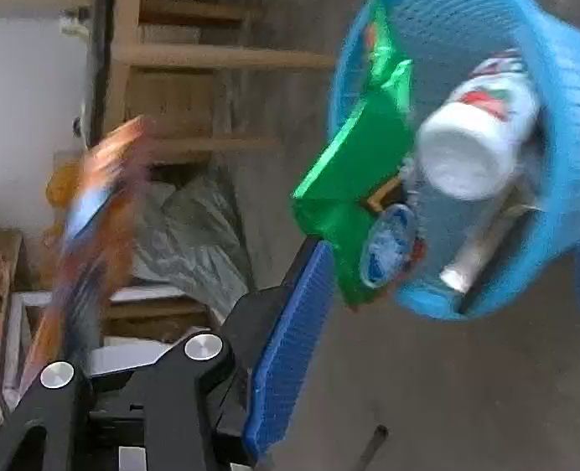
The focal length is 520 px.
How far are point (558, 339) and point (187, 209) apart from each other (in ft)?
3.448

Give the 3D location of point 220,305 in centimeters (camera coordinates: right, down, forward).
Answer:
(-18.4, 18.2, 134.2)

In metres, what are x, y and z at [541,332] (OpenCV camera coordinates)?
(0.278, 0.121, 0.544)

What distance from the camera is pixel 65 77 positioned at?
197.0cm

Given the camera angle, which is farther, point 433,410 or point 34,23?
point 34,23

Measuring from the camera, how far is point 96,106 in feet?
2.840

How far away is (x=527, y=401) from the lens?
1.886 ft

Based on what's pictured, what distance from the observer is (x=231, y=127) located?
1309 mm

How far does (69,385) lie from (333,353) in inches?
36.15

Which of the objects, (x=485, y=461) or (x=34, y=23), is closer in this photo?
(x=485, y=461)

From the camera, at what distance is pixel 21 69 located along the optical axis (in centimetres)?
189.3

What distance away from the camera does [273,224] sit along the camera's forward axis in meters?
1.107

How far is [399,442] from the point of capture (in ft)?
2.713

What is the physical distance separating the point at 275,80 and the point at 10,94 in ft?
4.782

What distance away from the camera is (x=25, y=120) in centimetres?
195.5

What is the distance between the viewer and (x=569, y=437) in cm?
52.6

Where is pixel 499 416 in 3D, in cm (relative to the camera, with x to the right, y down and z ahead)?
(25.3, 24.8, 61.9)

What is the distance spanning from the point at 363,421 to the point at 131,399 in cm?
89.7

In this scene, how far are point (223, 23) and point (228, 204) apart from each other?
0.475 metres

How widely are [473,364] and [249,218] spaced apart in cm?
70.3
